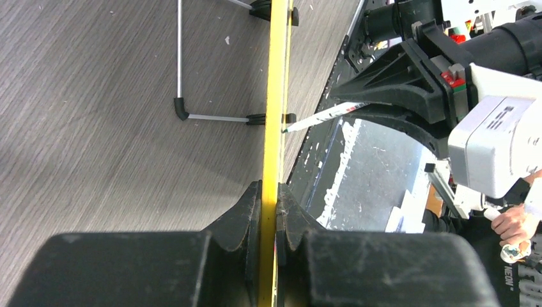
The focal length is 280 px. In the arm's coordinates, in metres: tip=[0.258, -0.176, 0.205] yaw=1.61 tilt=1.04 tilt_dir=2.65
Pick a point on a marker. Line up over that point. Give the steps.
Marker: pixel (345, 108)
Spot straight below the gripper: (151, 167)
Offset right in the picture ≈ 0.131 m
Offset up in the picture ≈ 0.059 m
Picture right, in the arm's axes = (cos(yaw), sin(yaw)) = (cos(1.61), sin(1.61)) = (-0.039, 0.999)
Picture up, in the arm's axes = (-sin(yaw), cos(yaw)) = (-0.999, -0.039)
Move = offset right × picture right + offset up × picture up = 0.131 × (-0.039, 0.999) + 0.059 × (-0.999, -0.039) = (-0.064, 0.129) m
Goal = tip + move = (0.258, -0.176) + (-0.064, 0.129) = (0.194, -0.047) m
Distance to move = √((-0.064)² + 0.129²) = 0.144 m
Lined up before moving (within 0.02 m)? 0.144 ≥ 0.02, so no
